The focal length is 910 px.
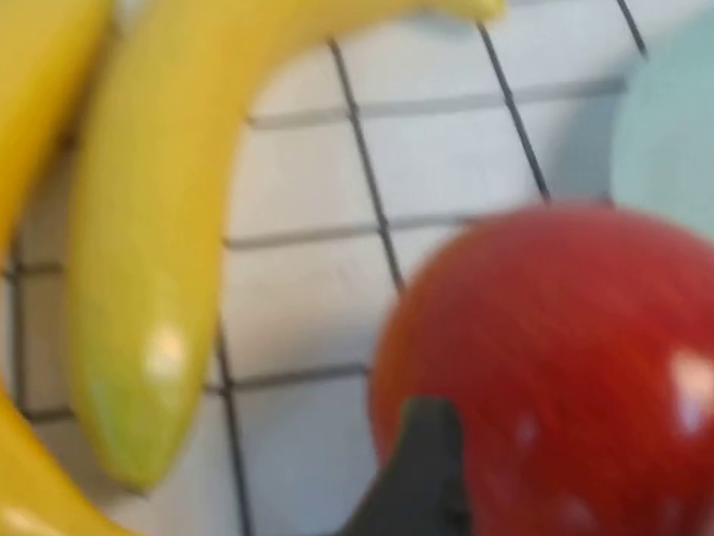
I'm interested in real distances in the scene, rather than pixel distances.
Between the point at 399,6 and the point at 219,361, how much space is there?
0.119 m

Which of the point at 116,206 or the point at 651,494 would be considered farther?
the point at 116,206

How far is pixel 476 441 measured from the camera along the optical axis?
10.1 centimetres

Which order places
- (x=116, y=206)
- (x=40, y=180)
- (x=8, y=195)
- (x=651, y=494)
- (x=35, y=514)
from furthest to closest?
(x=40, y=180)
(x=8, y=195)
(x=116, y=206)
(x=35, y=514)
(x=651, y=494)

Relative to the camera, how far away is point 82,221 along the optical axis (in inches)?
7.76

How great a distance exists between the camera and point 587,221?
0.151 metres

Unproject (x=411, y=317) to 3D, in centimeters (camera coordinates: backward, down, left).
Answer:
(-14.6, 0.8, -0.9)

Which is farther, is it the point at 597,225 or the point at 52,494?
the point at 52,494

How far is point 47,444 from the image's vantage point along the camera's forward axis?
20.6 cm

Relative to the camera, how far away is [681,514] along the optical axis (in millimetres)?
131

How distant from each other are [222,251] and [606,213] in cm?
9.2

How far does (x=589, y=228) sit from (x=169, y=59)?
0.113 m

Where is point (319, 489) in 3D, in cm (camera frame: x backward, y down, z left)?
(-20.1, 4.9, 0.8)

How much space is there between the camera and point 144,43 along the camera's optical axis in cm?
21.8

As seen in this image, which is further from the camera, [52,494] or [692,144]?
[692,144]

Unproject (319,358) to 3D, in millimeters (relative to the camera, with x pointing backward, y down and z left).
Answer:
(-219, 22, 9)

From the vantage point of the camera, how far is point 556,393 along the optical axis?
0.135 meters

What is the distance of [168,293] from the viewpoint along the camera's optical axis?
0.629 ft

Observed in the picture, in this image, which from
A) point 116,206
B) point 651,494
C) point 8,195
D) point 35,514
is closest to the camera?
point 651,494

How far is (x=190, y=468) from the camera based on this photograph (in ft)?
0.664

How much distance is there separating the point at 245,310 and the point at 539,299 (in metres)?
0.106

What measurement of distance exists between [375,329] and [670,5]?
15.4 centimetres
